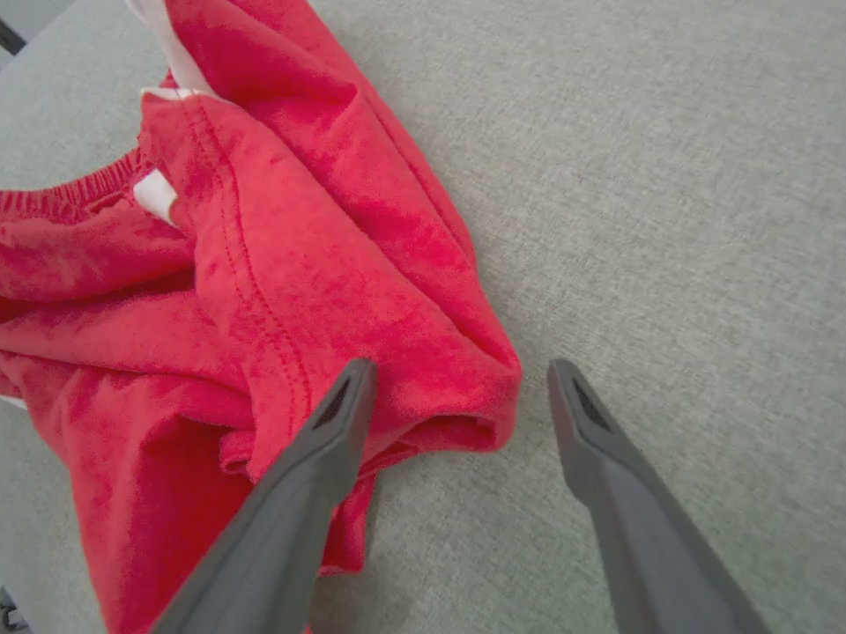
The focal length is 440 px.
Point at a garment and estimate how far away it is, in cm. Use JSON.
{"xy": [252, 282], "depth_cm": 11.8}
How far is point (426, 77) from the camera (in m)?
0.196
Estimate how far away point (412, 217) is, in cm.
13.5
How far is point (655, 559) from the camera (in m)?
0.063
